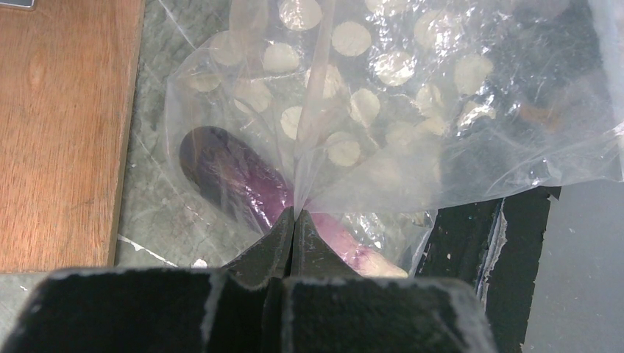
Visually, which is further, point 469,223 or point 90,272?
point 469,223

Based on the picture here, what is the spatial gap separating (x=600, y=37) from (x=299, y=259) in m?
0.293

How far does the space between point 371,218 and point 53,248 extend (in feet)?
0.671

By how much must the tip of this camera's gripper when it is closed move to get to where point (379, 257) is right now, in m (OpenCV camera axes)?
(0.054, 0.037, 0.072)

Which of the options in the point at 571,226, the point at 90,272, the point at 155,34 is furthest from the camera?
the point at 571,226

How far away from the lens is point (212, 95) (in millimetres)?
236

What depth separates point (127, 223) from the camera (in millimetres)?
205

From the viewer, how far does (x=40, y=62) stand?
0.670 feet

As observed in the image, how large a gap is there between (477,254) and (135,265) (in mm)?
264

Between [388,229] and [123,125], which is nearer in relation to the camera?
[123,125]

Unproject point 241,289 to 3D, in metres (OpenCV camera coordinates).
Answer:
(-0.009, 0.014, 0.040)

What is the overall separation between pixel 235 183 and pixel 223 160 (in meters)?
0.019

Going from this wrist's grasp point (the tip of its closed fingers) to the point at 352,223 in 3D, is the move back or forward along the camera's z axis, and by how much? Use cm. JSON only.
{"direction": "forward", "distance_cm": 8.9}

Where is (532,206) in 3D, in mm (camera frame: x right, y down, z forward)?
(211, 26, 300)

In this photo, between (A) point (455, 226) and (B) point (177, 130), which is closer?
(B) point (177, 130)

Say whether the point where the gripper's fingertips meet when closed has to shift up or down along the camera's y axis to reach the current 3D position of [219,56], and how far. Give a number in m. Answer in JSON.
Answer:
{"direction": "up", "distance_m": 0.111}

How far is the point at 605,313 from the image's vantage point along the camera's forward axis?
29.1cm

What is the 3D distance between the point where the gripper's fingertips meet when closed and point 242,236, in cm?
8.8

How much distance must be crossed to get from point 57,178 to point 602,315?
1.477 feet

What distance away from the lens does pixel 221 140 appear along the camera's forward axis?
0.732 ft

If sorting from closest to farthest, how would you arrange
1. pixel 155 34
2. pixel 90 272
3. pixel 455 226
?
pixel 90 272
pixel 155 34
pixel 455 226

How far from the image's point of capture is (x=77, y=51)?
0.697ft

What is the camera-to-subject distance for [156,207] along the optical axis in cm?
21.3

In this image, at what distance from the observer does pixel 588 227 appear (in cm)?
31.3

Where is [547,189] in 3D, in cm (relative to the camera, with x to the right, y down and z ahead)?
(23.5, 1.1, 31.1)

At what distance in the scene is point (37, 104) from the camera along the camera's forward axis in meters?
0.197
